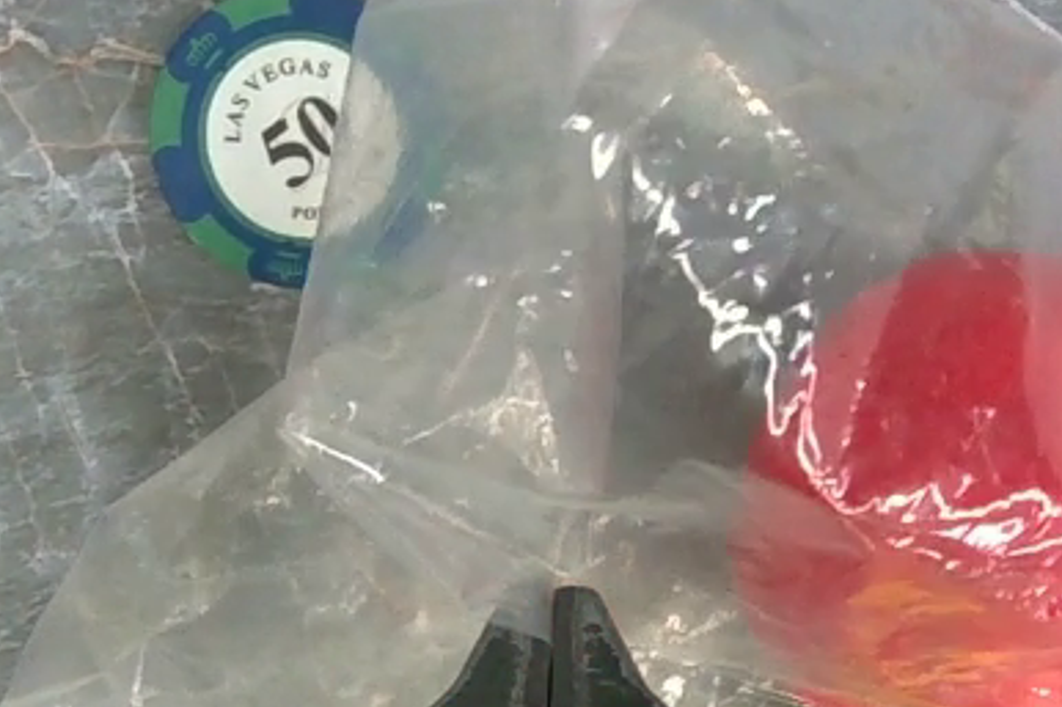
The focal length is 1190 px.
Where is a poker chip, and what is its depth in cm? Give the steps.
Position in the image: (254, 83)
Edges: (165, 56), (333, 155)
Span in pixels = sqrt((333 - 165)^2 + (155 - 56)^2) = 195 px
Real span ≈ 2.4 cm
Depth = focal length * real span / span in pixels = 1190 * 2.4 / 195 = 14.6 cm
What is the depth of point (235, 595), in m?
0.167
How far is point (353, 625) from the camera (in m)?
0.166
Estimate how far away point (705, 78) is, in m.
0.164
